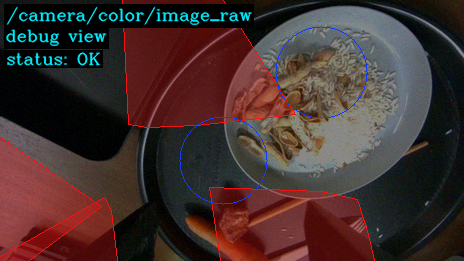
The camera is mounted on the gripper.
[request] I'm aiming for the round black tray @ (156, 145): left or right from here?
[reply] Left.
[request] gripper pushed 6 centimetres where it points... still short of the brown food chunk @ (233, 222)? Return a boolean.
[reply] True
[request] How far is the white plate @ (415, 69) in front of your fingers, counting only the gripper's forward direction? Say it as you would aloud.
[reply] Fourteen centimetres.
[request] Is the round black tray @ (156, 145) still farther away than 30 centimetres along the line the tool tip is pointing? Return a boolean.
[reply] False
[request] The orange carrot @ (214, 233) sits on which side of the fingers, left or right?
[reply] Left.
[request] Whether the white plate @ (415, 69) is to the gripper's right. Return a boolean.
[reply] True
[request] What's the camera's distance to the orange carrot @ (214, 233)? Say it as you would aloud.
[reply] Twenty-eight centimetres.
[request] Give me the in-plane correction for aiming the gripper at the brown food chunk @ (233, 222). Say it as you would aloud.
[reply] Right zero centimetres, down fourteen centimetres.
